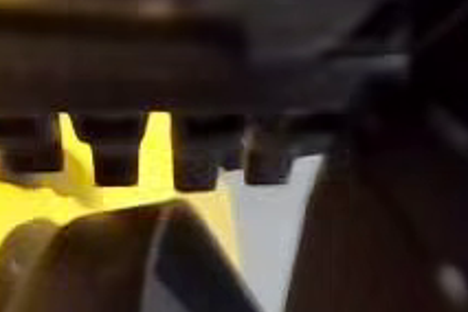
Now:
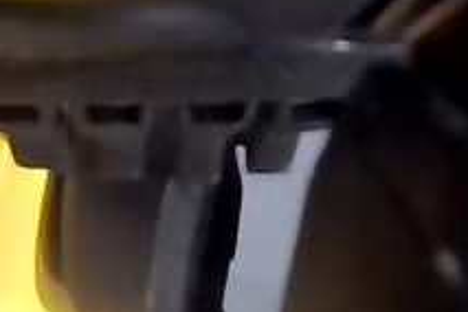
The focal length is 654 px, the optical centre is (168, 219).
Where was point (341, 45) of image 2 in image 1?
on the gripper
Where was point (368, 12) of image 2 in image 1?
on the gripper
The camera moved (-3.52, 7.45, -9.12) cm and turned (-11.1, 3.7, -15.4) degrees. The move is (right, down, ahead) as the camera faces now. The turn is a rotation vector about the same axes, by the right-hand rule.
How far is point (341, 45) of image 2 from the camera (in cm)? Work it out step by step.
In image 1: it moves with the camera, so can't triangulate
Depth by eye: about 5.9 cm
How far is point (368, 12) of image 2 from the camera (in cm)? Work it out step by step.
In image 1: it moves with the camera, so can't triangulate
Depth by eye: about 5.3 cm
